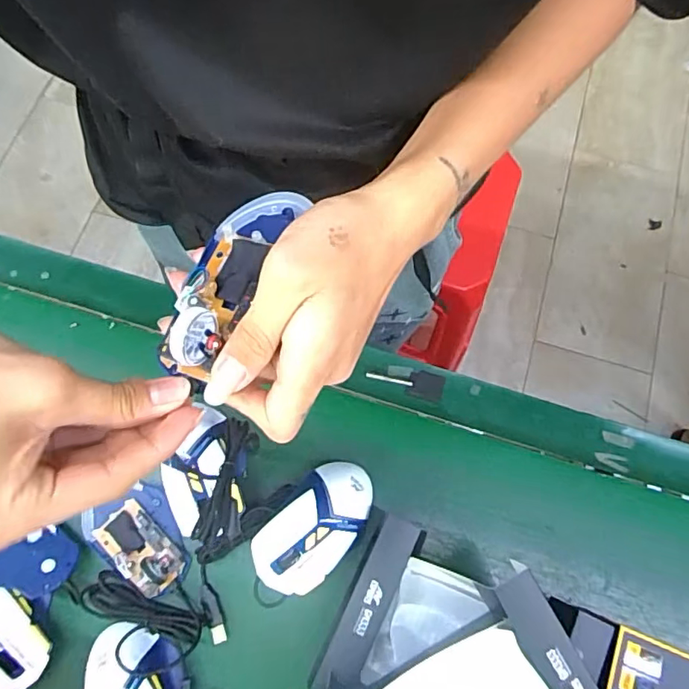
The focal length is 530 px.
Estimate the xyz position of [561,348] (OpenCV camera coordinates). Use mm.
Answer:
(532, 10, 1303)

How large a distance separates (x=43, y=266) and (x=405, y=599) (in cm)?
47.8

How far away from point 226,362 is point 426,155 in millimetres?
135

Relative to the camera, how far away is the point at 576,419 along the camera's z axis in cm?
52.0

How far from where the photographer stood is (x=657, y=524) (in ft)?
1.630

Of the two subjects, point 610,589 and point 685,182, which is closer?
point 610,589

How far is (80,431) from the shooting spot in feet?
0.805

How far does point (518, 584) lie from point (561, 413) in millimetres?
194

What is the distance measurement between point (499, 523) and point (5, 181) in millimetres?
1509

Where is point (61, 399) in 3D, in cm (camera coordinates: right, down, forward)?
(-10.9, 2.1, 20.5)

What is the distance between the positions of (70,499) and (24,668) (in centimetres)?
32.9

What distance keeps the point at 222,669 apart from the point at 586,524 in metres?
0.343

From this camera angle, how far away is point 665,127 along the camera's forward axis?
4.896 feet

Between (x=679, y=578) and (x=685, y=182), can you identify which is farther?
(x=685, y=182)

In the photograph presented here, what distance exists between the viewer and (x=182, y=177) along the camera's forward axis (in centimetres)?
35.2

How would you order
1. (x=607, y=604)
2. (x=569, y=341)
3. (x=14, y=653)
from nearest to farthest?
(x=14, y=653)
(x=607, y=604)
(x=569, y=341)

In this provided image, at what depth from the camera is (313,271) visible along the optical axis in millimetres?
222

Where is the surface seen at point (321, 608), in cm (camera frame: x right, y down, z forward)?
(-1.9, 22.5, 45.5)

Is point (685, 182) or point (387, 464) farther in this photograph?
point (685, 182)

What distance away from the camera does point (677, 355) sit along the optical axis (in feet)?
4.241

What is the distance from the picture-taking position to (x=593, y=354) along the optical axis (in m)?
1.294

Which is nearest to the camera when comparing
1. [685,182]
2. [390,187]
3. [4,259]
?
[390,187]

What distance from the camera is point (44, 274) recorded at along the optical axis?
0.546 metres
